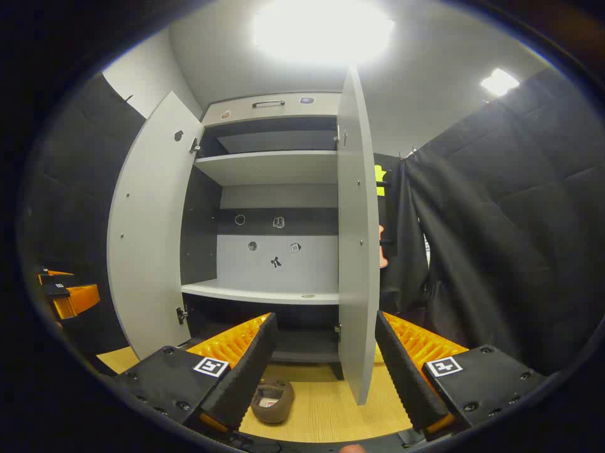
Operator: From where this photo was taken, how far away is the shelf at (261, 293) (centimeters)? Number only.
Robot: 55.2
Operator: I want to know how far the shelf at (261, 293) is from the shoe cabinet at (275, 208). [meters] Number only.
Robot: 0.431
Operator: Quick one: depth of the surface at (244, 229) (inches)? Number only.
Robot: 33.3
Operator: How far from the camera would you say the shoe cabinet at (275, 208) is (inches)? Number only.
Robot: 33.6
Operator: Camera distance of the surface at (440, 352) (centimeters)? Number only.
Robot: 6.6
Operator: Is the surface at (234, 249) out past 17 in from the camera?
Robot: yes
